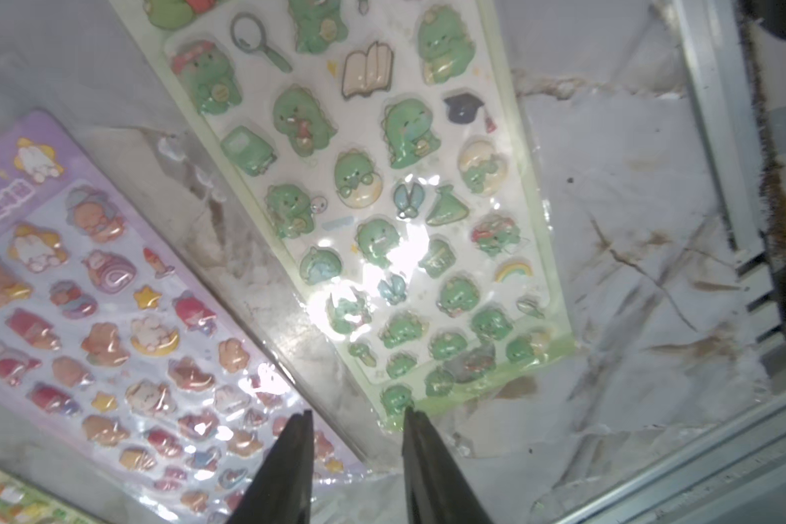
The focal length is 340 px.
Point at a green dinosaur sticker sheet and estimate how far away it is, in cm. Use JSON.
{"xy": [337, 82], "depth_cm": 10.2}
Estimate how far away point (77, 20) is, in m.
0.089
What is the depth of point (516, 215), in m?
0.127
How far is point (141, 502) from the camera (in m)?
0.164
